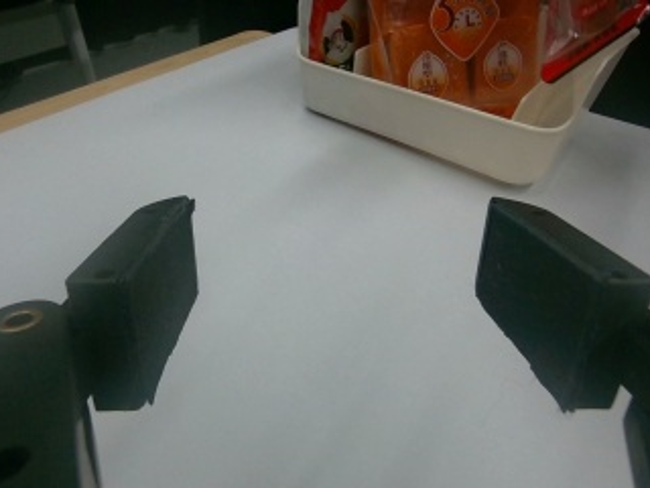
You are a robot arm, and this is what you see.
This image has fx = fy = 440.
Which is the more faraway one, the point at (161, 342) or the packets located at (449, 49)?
The packets located at (449, 49) is the more distant one.

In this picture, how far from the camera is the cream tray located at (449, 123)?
Depth: 13 inches.

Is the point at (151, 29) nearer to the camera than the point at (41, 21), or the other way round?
The point at (41, 21) is nearer the lens.

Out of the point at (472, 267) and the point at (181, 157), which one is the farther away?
That would be the point at (181, 157).

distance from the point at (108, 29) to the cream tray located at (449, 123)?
Around 92 inches, point to point.

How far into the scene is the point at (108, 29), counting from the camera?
That's 83 inches.

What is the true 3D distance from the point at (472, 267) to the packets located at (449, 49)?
Roughly 7 inches.

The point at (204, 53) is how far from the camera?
Approximately 21 inches.

